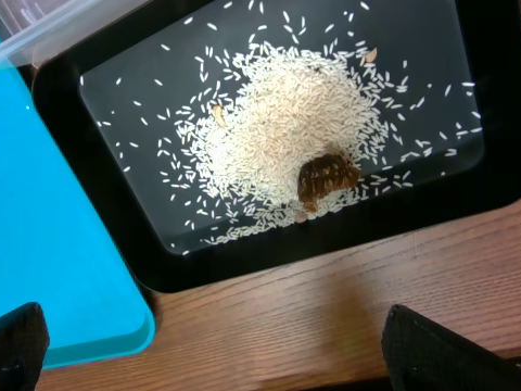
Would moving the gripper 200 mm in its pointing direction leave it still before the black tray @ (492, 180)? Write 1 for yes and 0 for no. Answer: 0
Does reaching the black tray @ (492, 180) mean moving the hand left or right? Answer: Right.
